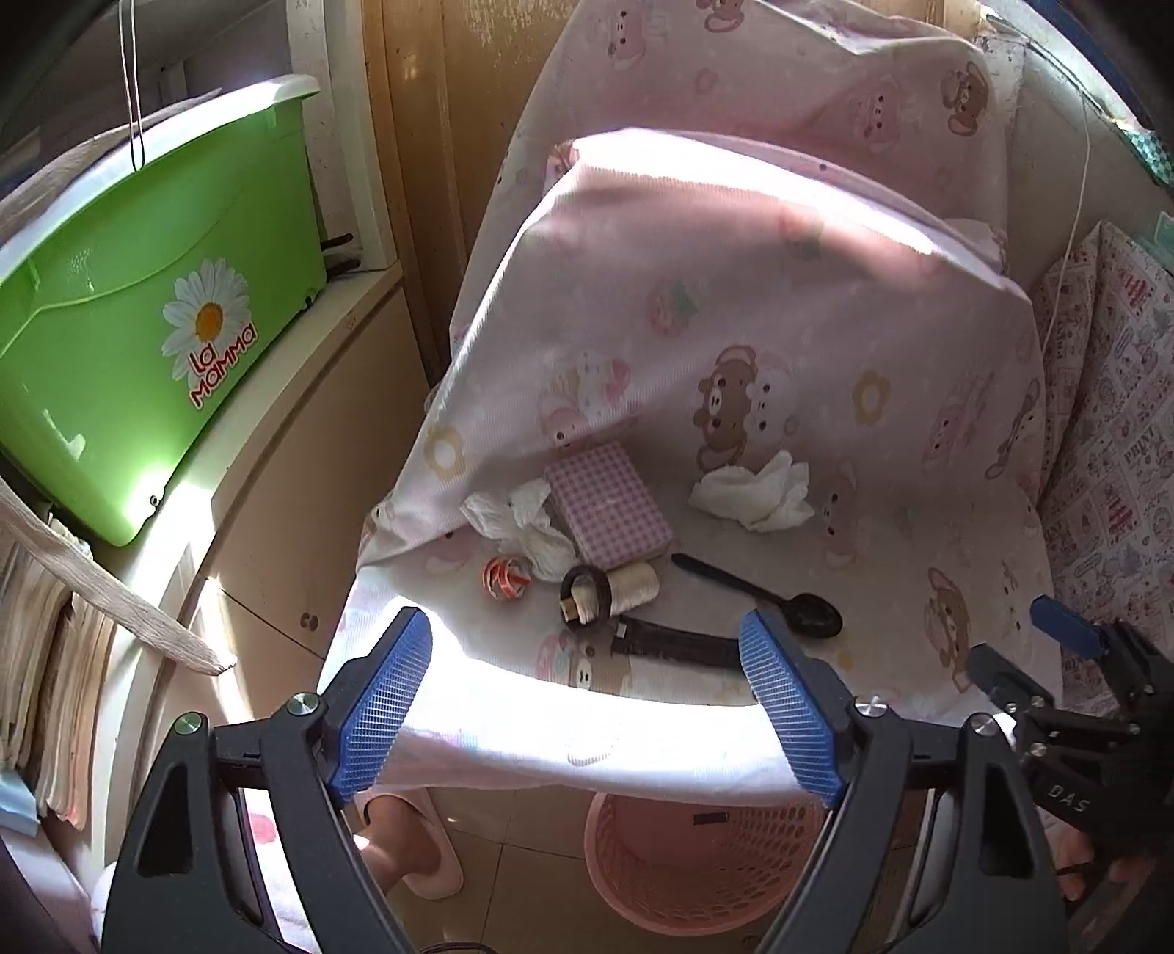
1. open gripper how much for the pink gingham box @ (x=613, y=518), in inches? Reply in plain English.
2.1 inches or so.
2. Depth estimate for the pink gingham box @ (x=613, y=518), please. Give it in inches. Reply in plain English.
Somewhere near 10.2 inches.
